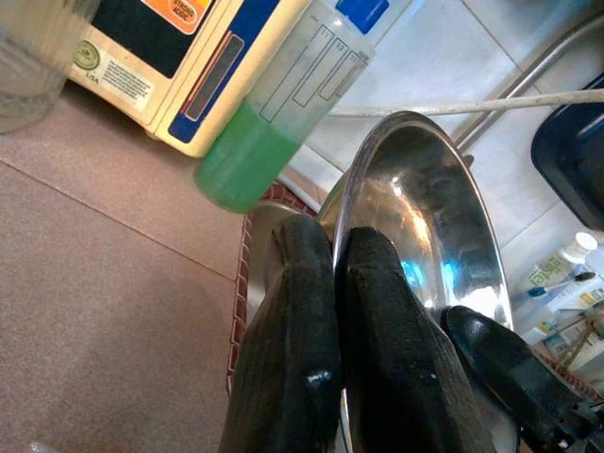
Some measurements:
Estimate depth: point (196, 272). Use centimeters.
24.7 cm

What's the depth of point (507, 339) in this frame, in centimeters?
19.8 cm

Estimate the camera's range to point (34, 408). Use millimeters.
139 mm

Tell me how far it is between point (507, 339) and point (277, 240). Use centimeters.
16.7 cm

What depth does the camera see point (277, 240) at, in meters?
0.089 m

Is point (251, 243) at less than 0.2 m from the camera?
no

